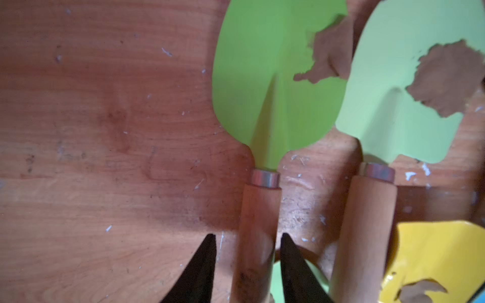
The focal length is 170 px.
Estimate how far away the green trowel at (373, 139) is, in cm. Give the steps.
True size ≈ 6.9 cm
Endpoints: (336, 127), (438, 161)
Size in the image = √((438 − 336)² + (161 − 127)²) = 108 px
Depth = focal length × true size ÷ size in the image = 170 × 6.9 ÷ 108 = 10.9 cm
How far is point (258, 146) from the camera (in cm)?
10.2
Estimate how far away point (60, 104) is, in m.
0.099
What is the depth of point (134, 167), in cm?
10.5
